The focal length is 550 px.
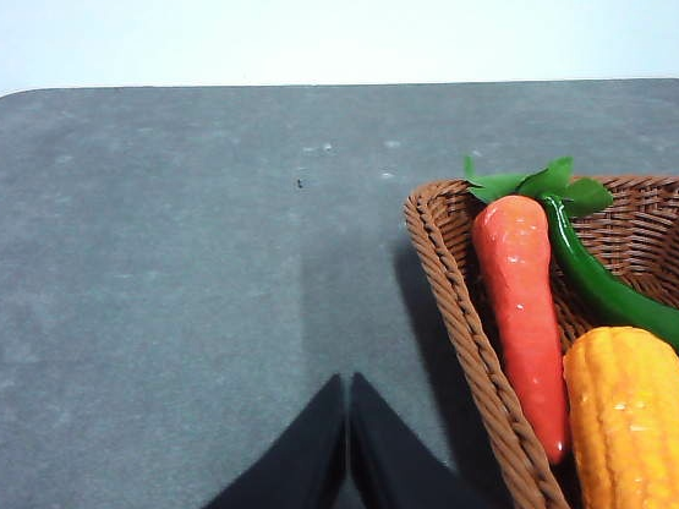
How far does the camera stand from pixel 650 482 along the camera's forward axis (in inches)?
6.81

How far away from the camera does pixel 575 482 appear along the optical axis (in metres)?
0.206

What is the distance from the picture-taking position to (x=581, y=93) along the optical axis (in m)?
0.706

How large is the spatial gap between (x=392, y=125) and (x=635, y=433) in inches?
18.28

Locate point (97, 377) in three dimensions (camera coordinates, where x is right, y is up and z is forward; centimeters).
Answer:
(-12.4, -6.3, 29.0)

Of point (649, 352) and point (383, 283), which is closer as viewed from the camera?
point (649, 352)

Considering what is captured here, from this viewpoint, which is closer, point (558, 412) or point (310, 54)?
point (558, 412)

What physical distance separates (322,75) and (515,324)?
0.537 metres

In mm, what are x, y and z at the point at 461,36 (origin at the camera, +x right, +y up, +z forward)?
(155, 278, 704)

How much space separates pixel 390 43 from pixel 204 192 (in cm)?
36.5

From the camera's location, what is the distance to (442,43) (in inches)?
27.85

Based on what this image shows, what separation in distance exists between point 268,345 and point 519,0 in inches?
23.06

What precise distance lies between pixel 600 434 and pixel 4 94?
75.5 centimetres

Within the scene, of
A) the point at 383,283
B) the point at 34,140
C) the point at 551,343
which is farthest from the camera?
the point at 34,140

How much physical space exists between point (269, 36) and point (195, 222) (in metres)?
0.356

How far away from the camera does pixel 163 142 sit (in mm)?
556

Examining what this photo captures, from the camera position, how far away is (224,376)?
292 mm

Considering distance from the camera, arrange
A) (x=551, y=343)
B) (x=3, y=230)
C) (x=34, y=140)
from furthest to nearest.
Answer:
(x=34, y=140) → (x=3, y=230) → (x=551, y=343)

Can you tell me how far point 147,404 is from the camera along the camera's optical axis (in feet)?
0.906

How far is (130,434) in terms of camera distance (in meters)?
0.261

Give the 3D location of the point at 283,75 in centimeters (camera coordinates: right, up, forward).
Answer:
(-7.1, 22.8, 71.1)

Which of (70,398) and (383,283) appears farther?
(383,283)

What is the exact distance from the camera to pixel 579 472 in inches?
7.82
